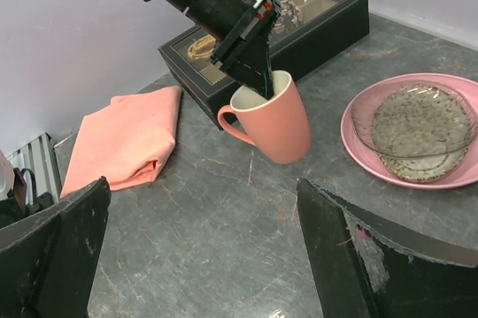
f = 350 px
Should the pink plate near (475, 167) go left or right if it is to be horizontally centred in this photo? Left
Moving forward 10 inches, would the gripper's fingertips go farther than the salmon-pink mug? Yes
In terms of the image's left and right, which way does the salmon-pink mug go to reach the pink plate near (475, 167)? Right
